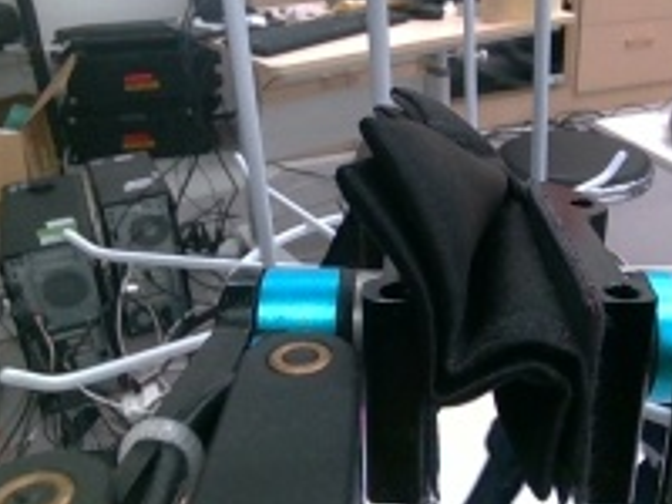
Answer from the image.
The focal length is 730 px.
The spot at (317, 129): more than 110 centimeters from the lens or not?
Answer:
yes
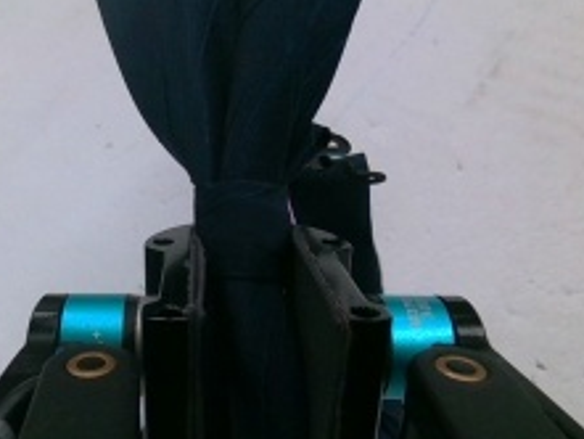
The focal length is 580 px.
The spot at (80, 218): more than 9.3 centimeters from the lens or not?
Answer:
yes
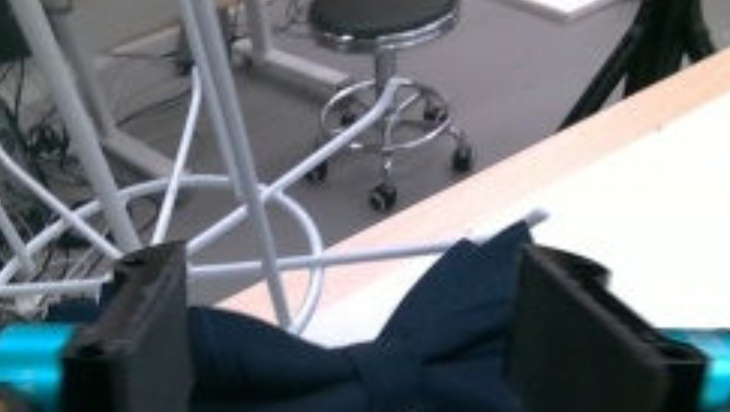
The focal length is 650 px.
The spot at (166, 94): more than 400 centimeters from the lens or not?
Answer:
no
